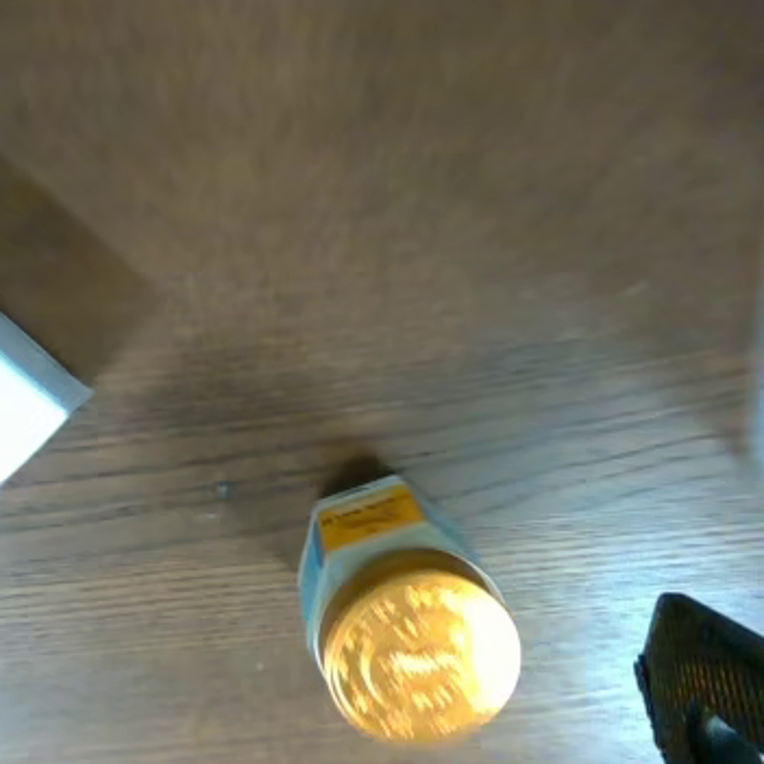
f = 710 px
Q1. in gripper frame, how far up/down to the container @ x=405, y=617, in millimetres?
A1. down by 28

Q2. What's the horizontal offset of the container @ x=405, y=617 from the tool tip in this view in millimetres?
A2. right by 19

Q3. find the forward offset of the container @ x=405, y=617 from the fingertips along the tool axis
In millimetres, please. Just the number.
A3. 32

